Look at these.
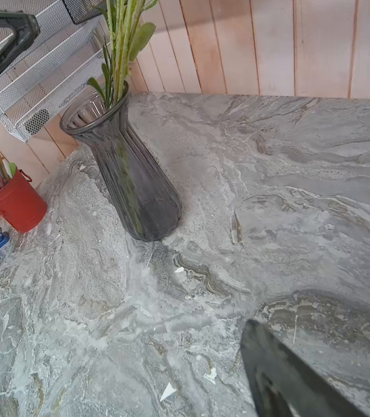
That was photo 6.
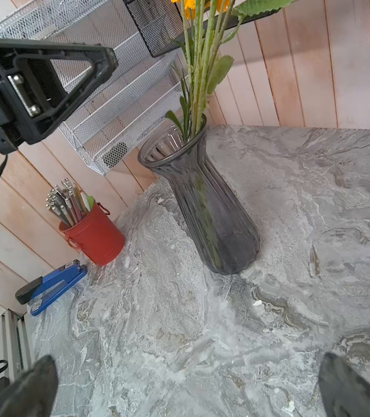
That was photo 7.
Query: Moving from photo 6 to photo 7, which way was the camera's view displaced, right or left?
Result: left
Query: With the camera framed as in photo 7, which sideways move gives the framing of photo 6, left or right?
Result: right
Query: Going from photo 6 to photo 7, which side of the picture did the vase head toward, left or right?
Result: right
